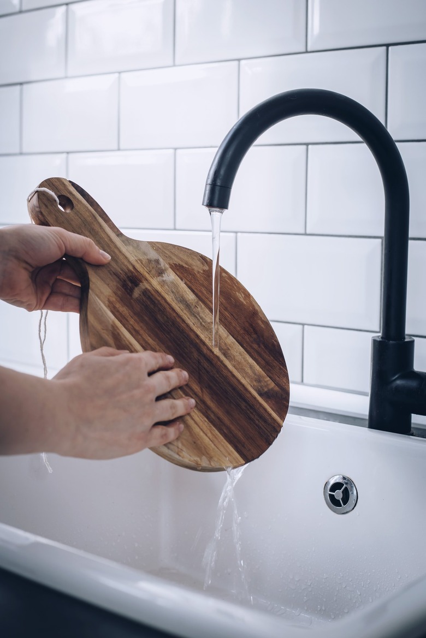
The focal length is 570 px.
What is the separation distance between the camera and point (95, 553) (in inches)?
27.8

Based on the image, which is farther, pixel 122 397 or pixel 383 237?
pixel 383 237

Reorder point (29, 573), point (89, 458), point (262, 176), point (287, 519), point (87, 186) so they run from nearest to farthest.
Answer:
1. point (29, 573)
2. point (89, 458)
3. point (287, 519)
4. point (262, 176)
5. point (87, 186)

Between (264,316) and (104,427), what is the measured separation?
0.80 feet

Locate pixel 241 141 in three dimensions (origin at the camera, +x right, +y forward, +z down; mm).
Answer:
(27, 542, -169)

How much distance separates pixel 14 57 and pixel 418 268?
80 centimetres

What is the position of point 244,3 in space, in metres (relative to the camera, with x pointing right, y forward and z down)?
(0.04, 0.80, -0.44)

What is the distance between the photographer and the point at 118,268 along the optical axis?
24.9 inches

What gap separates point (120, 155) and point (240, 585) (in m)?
0.66

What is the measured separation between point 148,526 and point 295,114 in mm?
538

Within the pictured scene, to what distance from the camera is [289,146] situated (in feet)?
2.58

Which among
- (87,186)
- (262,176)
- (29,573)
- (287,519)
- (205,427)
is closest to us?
(29,573)

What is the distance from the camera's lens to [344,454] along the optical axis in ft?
2.19

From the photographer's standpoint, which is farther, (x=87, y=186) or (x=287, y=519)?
(x=87, y=186)

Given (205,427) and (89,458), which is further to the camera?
(205,427)

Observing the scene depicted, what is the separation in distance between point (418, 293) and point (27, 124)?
0.74m

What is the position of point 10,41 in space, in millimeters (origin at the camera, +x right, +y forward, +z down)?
(-365, 1021, -499)

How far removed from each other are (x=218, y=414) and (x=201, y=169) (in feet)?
1.39

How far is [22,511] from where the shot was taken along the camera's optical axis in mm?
719

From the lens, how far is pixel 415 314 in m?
0.73

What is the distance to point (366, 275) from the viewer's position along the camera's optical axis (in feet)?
2.49

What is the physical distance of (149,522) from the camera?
75 cm

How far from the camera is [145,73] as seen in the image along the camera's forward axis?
894 mm
